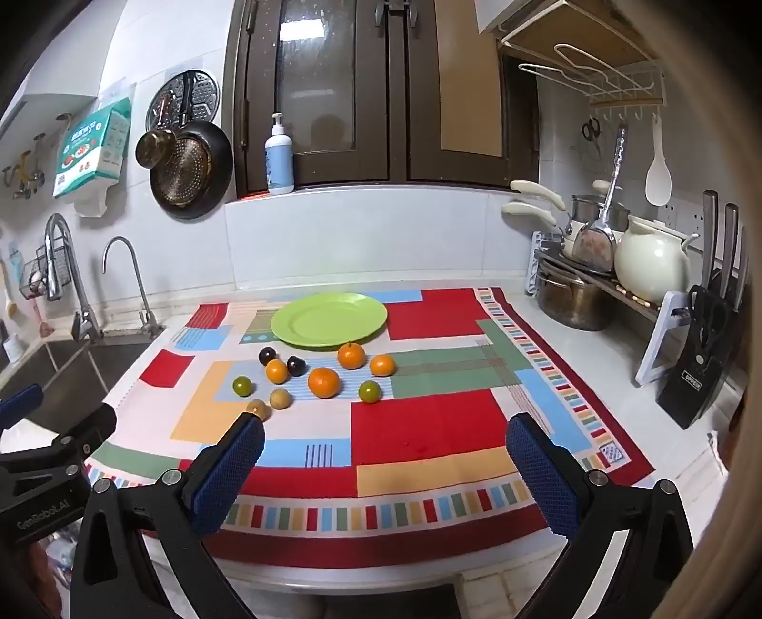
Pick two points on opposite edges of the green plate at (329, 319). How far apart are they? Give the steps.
Real size ≈ 21.7 cm
Opposite edges: (270, 323), (386, 316)
Apparent size = √((386 − 270)² + (323 − 316)²) = 116 px
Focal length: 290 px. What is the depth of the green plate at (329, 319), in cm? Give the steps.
Depth = focal length × real size / apparent size = 290 × 21.7 / 116 = 54.2 cm
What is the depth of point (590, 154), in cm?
47.4
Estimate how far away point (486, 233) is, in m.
0.624
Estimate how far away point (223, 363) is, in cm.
43.2
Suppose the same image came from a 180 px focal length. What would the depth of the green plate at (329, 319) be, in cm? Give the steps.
Depth = focal length × real size / apparent size = 180 × 21.7 / 116 = 33.7 cm
